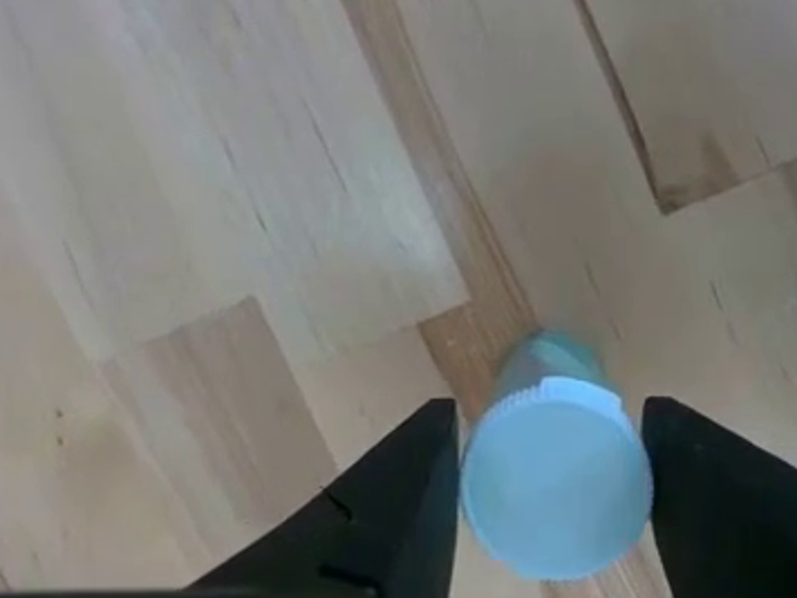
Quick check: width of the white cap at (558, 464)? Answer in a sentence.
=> The white cap at (558, 464) measures 2.5 centimeters across.
